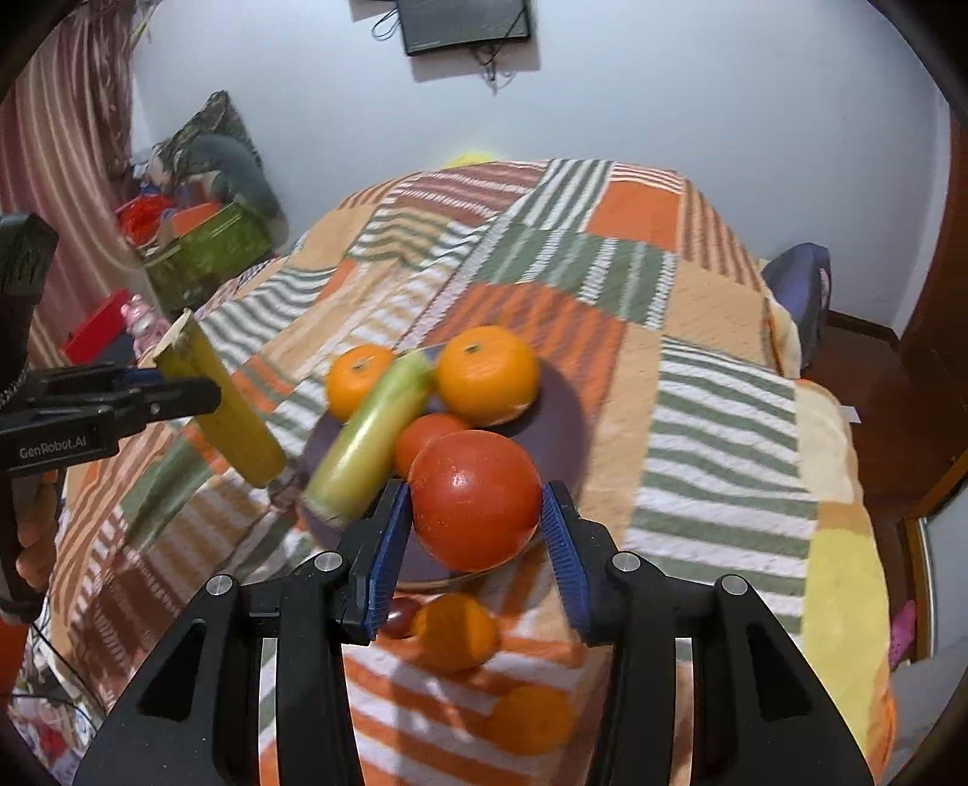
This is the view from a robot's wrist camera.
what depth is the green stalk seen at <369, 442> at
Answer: 20.0cm.
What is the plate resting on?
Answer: A patchwork bed cover
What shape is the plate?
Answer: Round
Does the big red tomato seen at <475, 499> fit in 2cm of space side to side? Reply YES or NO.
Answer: NO.
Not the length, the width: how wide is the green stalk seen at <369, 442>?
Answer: Approximately 3.2cm.
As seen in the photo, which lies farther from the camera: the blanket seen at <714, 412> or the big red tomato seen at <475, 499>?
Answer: The blanket is farther.
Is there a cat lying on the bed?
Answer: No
